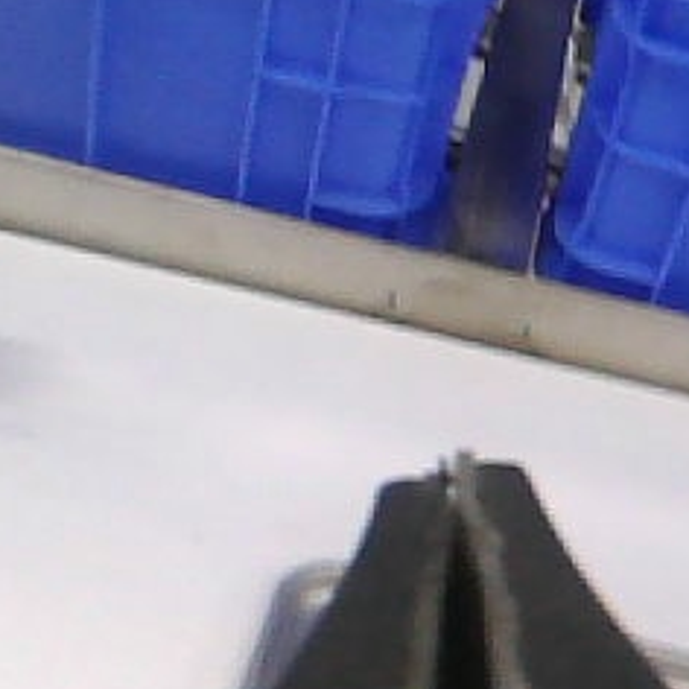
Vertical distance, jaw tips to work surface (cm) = 24.7
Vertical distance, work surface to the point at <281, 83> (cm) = 9.4
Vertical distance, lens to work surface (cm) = 32.7
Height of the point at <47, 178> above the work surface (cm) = 2.7
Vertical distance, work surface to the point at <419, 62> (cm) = 11.8
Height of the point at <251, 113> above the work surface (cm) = 7.8
